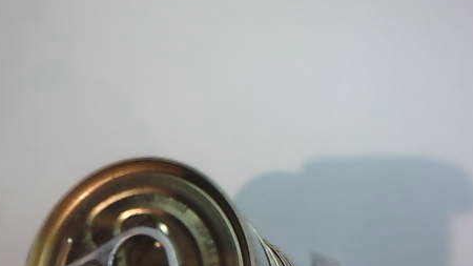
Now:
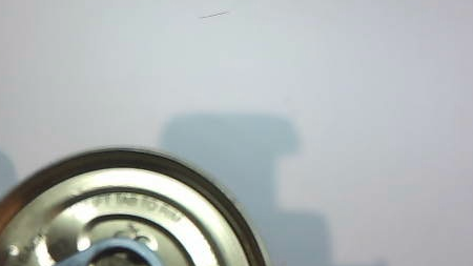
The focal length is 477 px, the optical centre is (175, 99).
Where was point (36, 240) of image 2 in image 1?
moved
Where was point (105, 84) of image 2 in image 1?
[452, 139]
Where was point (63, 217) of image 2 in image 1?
moved
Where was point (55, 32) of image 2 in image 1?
[385, 58]
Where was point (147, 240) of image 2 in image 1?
moved
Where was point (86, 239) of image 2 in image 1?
moved
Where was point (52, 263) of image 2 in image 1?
moved
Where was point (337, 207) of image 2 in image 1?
out of view
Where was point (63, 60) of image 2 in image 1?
[393, 96]
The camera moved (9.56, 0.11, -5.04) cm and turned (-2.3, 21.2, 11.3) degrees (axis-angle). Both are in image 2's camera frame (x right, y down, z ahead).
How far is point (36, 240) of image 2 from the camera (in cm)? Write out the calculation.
In image 1: it moved, so can't triangulate
Depth ≈ 8.1 cm
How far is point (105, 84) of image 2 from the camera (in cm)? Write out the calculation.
In image 1: (452, 139)
Lens distortion: small
Corrected for the turn = (452, 139) rotated by (2.3, -21.2, -11.3) degrees = (251, 84)
Shift in x = 251 − 105 = 146 px
Pixels from centre = 251 − 175 = 76 px
Depth = (focal length × move right − pixels from centre × move ahead) ÷ shift = (477 × 9.56 − 76 × (-5.04)) ÷ 146 = (4560.12 − (-383.04)) ÷ 146 = 4943.16 ÷ 146 = 33.9 cm
